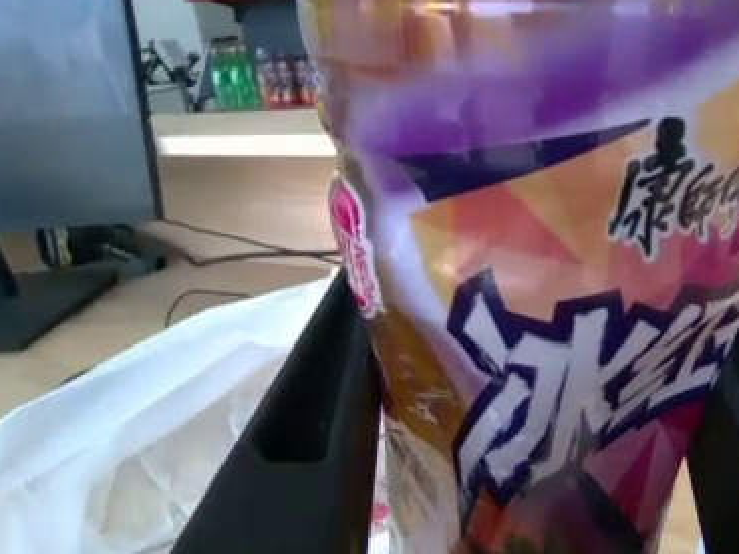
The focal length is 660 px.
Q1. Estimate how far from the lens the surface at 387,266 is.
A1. Estimated at 7.8 cm.

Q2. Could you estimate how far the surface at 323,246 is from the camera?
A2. 76.2 cm, roughly.

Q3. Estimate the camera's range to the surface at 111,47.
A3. Estimated at 65.8 cm.

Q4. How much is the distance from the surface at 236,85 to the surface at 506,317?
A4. approx 246.6 cm

